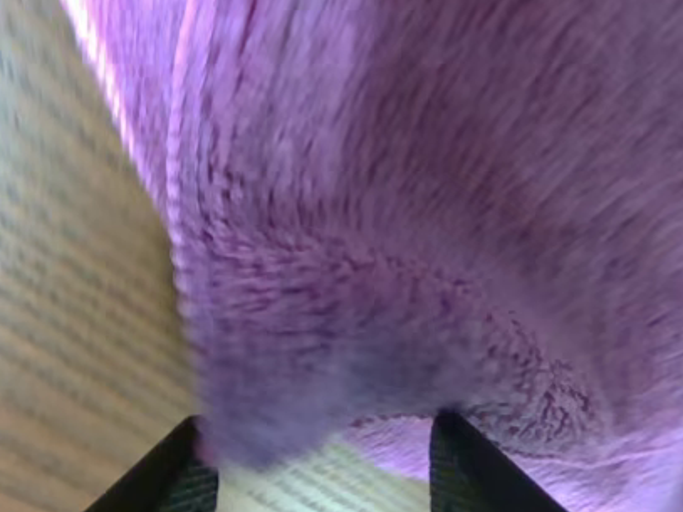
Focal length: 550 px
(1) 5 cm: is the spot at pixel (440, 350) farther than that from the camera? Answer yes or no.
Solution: Yes.
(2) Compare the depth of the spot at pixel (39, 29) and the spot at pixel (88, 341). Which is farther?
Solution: The spot at pixel (88, 341).
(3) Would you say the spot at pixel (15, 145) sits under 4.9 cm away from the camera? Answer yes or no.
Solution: No.
